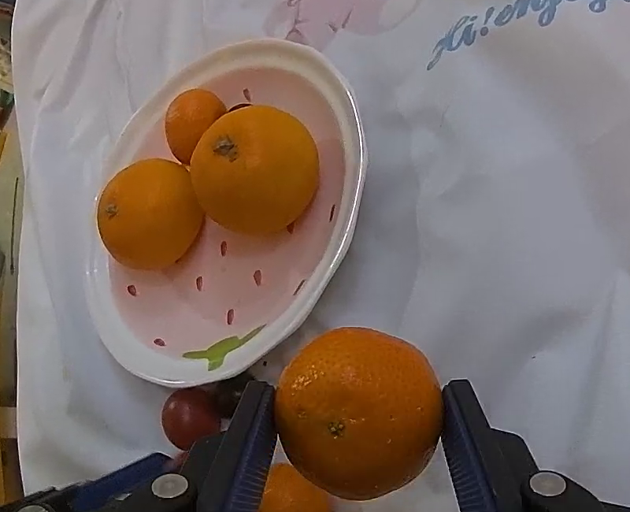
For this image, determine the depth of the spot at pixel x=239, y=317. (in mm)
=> ~246 millimetres.
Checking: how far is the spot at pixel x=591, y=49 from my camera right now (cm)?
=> ~16.4 centimetres.
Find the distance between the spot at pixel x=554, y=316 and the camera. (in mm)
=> ~159 millimetres.
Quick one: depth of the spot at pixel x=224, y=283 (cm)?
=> ~26.1 centimetres.
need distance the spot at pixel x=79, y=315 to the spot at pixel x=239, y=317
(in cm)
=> ~12.9 centimetres.
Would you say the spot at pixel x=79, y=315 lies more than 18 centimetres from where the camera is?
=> Yes.
